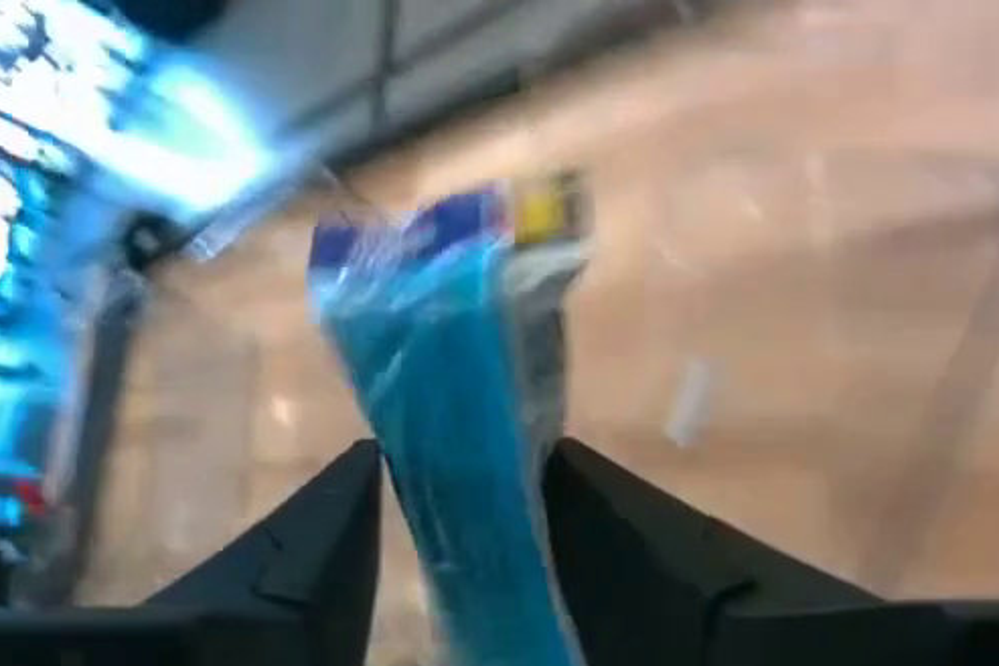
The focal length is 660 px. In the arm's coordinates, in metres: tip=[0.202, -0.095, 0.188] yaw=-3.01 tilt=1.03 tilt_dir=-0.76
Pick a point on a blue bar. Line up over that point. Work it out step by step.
Blue bar: at (448, 436)
Going straight down, the gripper lands at: (478, 476)
Offset right in the image ≈ 0.009 m (as if seen from straight overhead; perspective puts the point's pixel left of the landing spot)
Offset up in the image ≈ 0.002 m
Image right, in the arm's axes = (cos(yaw), sin(yaw)) = (cos(-3.01), sin(-3.01)) = (-0.991, -0.131)
Image up, in the arm's axes = (-sin(yaw), cos(yaw)) = (0.131, -0.991)
Move = offset right × image right + offset up × image up = 0.009 × (-0.991, -0.131) + 0.002 × (0.131, -0.991) = (-0.009, -0.003) m
Goal = tip + move = (0.202, -0.095) + (-0.009, -0.003) = (0.193, -0.098) m
Distance to move = √((-0.009)² + (-0.003)²) = 0.009 m
Lined up already (within 0.02 m)? 0.009 < 0.02, so yes
